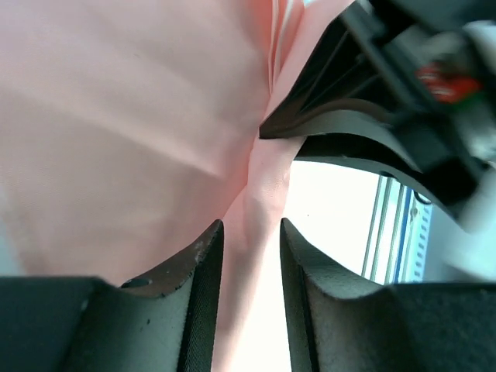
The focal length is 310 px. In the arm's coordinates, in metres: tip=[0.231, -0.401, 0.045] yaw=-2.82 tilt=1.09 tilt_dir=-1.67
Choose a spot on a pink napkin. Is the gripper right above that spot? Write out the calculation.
Pink napkin: at (135, 102)
Spot straight below the gripper: (212, 222)
Gap right in the picture: about -0.047 m
Gap up in the picture: about 0.060 m
Picture right, in the arm's axes = (cos(yaw), sin(yaw)) = (cos(-2.82), sin(-2.82)) = (-0.949, -0.316)
Picture up, in the arm's axes = (-sin(yaw), cos(yaw)) = (0.316, -0.949)
Move = gap right * picture right + gap up * picture up = -0.047 * (-0.949, -0.316) + 0.060 * (0.316, -0.949) = (0.064, -0.042) m
New position = tip + move = (0.231, -0.401) + (0.064, -0.042) = (0.295, -0.443) m
Length of the move = sqrt(0.064^2 + (-0.042)^2) = 0.077 m
Lined up (within 0.02 m)? 0.077 >= 0.02, so no
